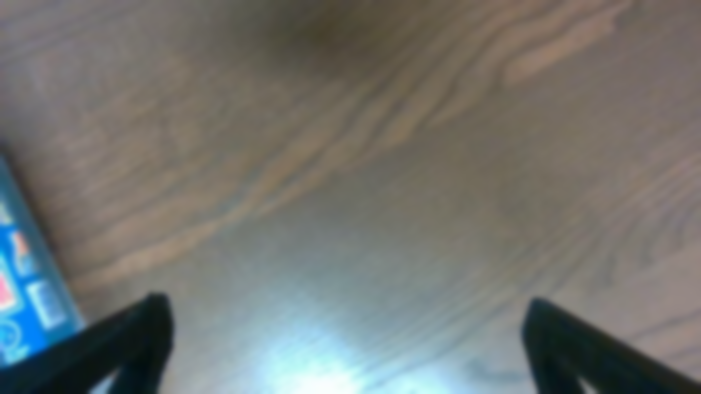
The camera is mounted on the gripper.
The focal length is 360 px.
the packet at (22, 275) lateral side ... left
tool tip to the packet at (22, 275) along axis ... 5.2 inches
